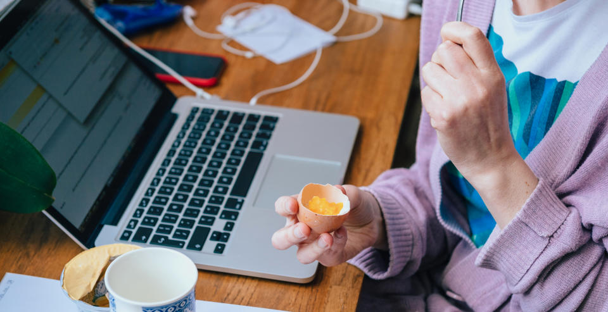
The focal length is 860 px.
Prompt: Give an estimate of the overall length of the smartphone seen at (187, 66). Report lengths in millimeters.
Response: Somewhere around 127mm.

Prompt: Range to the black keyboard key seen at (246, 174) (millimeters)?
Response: Depth: 1126mm.

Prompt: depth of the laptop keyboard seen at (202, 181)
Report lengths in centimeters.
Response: I'd say 110.8cm.

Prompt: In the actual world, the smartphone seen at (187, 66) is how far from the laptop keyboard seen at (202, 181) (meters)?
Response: Looks like 0.294m.

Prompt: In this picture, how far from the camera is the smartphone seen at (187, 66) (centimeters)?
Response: Roughly 134.0cm.

